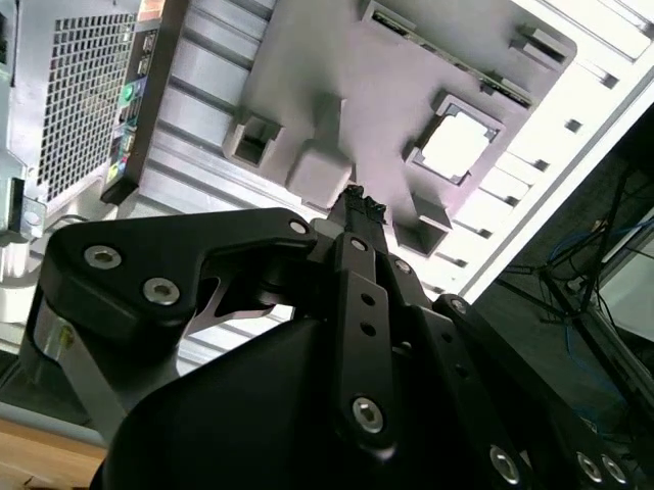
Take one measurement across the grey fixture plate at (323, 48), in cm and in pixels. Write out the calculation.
True size ≈ 21.7 cm
Edge pixels: (266, 31), (507, 146)
Size in the image = √((507 - 266)² + (146 - 31)²) = 267 px
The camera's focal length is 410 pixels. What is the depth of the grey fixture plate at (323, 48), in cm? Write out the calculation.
Distance from the camera = focal length × true size / size in the image = 410 × 21.7 / 267 = 33.3 cm
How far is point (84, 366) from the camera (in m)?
0.070
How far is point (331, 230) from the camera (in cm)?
13.6
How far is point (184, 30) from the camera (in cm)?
31.1
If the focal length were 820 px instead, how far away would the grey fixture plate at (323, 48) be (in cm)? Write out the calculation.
Distance from the camera = focal length × true size / size in the image = 820 × 21.7 / 267 = 66.6 cm
